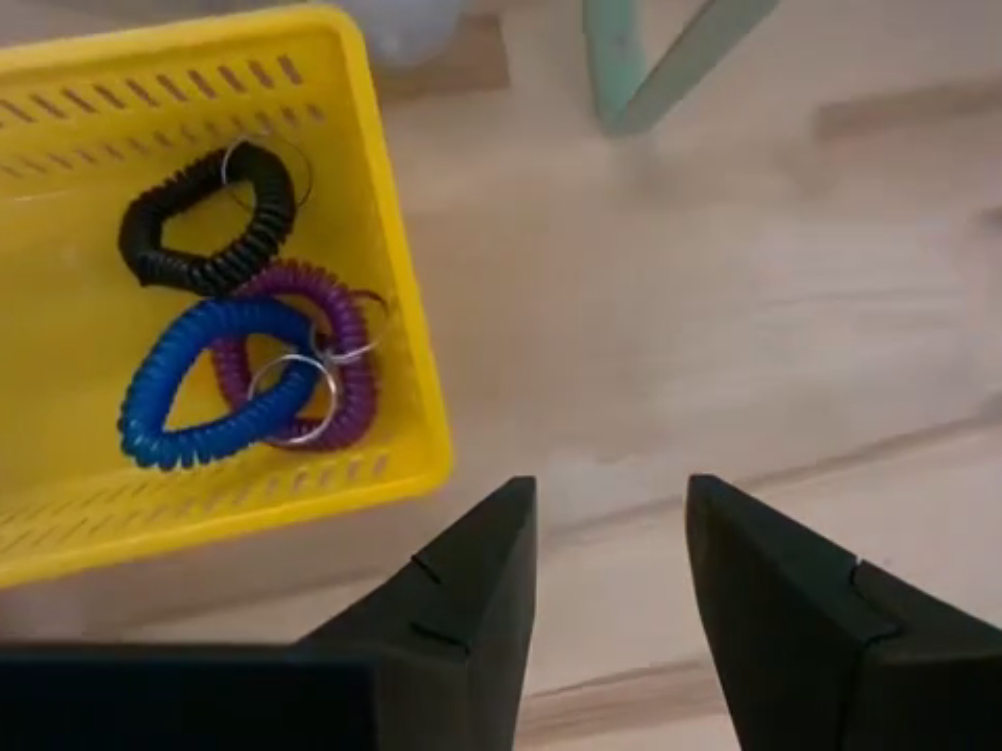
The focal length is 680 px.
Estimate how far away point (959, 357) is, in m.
0.241
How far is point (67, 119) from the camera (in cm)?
16.8
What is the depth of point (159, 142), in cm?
18.8
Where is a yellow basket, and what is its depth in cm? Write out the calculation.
Position in the image: (32, 132)
Endpoints: (60, 43), (171, 548)
Apparent span = √((171 − 60)² + (548 − 43)²) = 517 px
True span ≈ 11.7 cm
Depth = focal length × true span ÷ apparent span = 680 × 11.7 ÷ 517 = 15.4 cm
